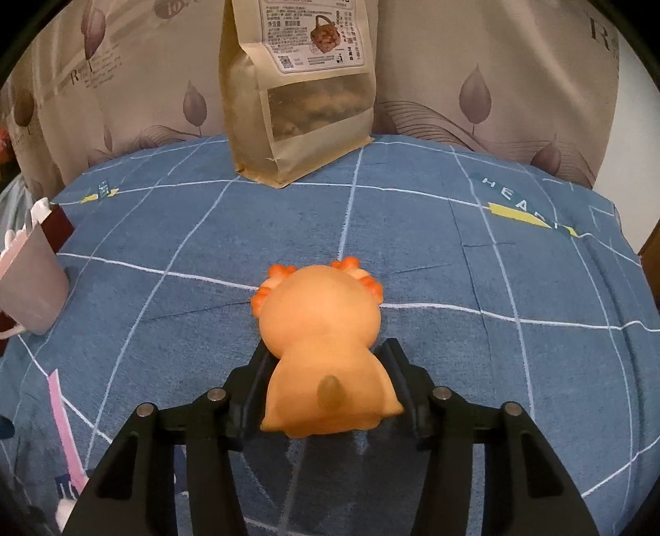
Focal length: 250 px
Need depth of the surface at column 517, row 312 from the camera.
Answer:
13 cm
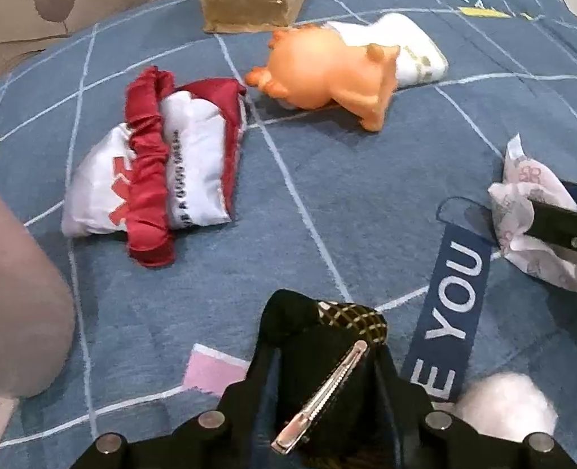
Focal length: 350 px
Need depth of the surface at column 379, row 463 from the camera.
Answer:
9 cm
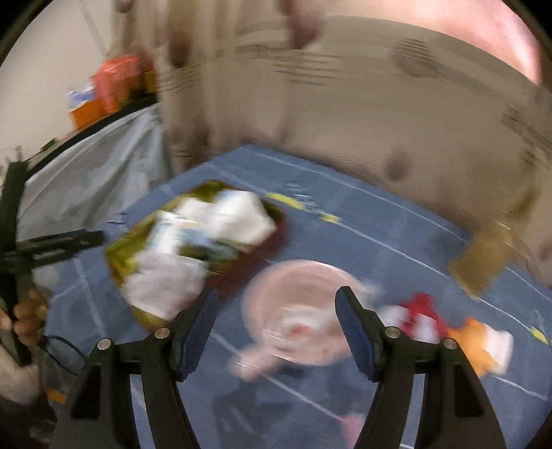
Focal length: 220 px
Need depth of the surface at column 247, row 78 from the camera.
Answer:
47 cm
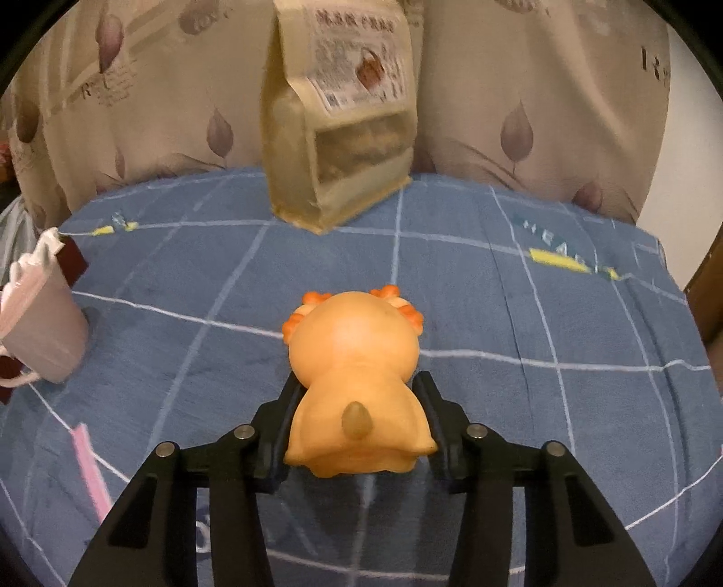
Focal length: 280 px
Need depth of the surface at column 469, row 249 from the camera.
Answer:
23 cm
